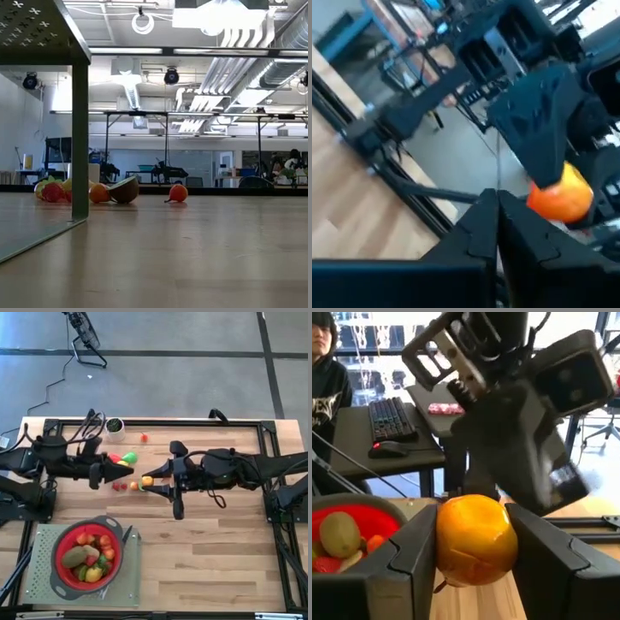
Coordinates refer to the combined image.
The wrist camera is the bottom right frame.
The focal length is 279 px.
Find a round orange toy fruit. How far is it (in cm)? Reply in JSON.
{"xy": [476, 539], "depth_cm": 8.2}
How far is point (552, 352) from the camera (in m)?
0.21
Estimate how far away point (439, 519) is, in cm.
9.0
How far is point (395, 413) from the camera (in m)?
1.14
